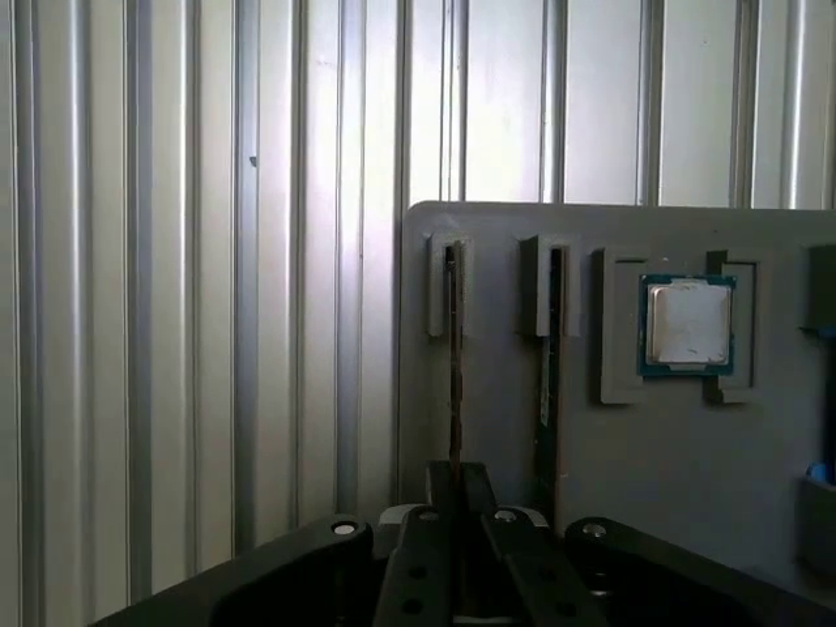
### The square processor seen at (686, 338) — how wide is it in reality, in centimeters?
I'd put it at 3.5 cm.

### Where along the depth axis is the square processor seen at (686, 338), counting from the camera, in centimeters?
The camera is 18.8 cm from the square processor seen at (686, 338).

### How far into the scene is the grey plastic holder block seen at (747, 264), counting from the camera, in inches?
7.5 in, roughly.

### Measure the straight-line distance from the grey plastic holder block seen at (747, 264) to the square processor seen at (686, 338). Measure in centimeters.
Estimated: 3.7 cm.

